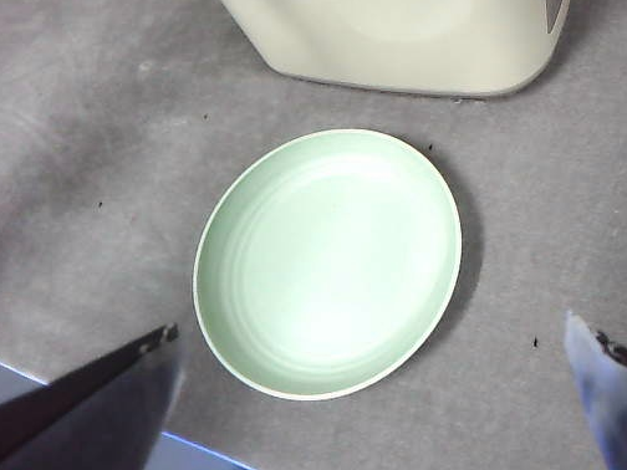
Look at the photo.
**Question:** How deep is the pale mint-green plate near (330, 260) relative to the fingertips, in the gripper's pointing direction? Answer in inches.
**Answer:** 10.2 inches

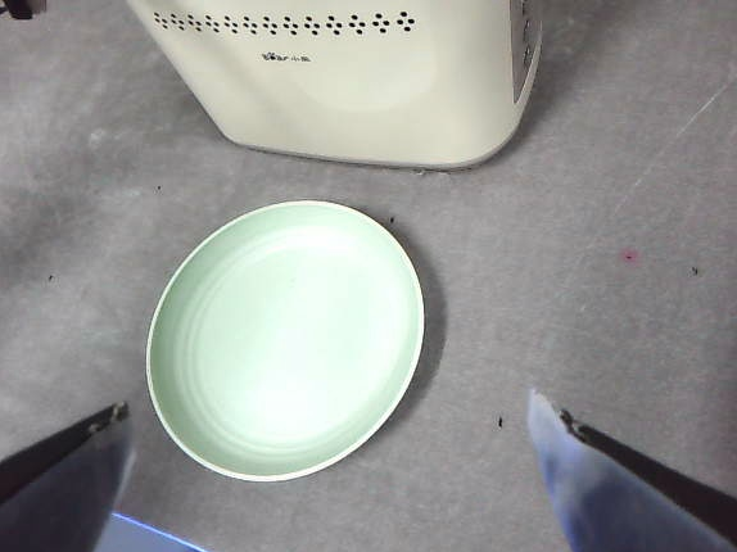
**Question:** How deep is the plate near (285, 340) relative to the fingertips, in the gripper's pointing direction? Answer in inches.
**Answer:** 10.2 inches

